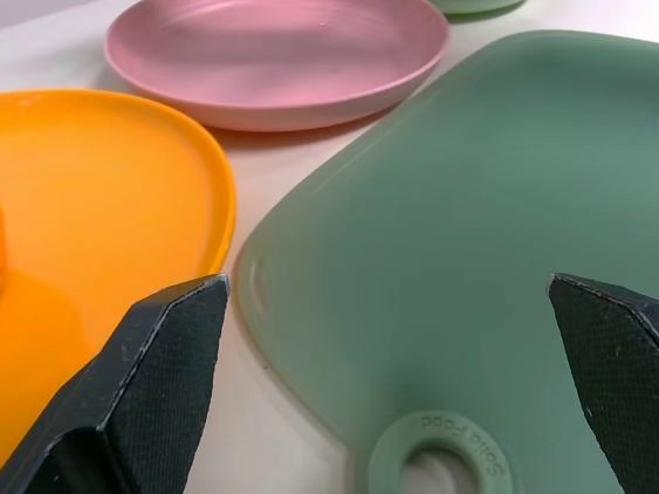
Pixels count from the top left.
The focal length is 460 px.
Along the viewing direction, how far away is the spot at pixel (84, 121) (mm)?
about 230 millimeters
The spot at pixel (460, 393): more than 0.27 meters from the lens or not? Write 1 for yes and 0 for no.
0
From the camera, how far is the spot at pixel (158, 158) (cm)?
about 21.2 centimeters
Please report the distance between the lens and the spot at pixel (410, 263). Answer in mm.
about 170 millimeters
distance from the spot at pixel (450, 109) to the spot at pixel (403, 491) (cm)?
about 19.4 centimeters
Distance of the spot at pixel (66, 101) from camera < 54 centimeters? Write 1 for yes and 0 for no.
1
